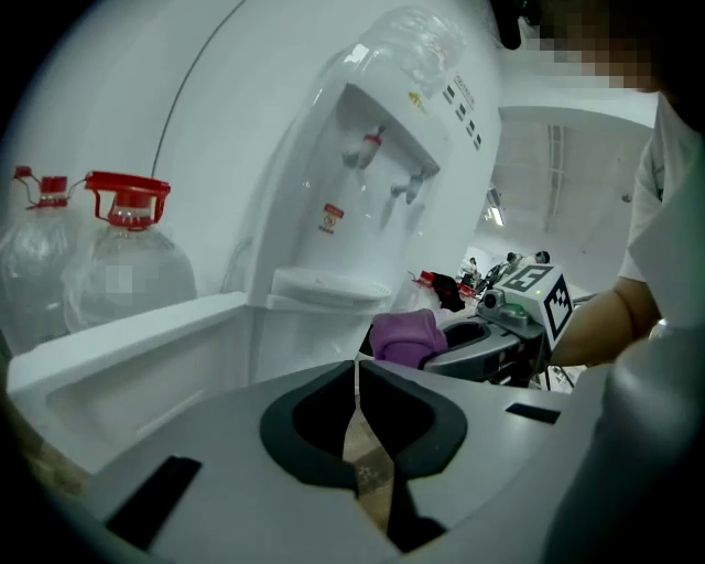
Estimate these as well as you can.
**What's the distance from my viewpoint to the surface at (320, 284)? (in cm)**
22.5

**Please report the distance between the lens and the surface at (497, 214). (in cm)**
373.6

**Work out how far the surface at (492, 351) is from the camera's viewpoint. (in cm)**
11.8

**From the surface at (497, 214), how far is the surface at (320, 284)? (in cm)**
583.3

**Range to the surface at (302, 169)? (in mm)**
182

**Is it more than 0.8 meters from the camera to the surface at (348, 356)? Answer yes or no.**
no

